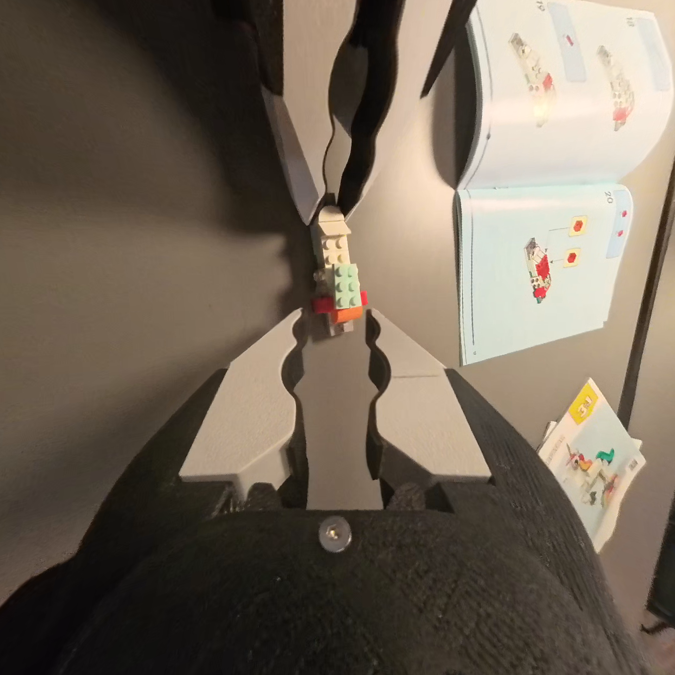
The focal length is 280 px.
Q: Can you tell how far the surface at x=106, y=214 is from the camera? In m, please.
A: Approximately 0.132 m.
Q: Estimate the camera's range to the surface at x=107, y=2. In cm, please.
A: I'd say 12.0 cm.
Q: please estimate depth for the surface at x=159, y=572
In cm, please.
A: About 4.6 cm.
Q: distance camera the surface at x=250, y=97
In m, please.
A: I'd estimate 0.144 m.
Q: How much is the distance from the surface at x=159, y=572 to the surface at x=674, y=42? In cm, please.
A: Looks like 46.7 cm.
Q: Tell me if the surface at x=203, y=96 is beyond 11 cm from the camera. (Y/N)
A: Y
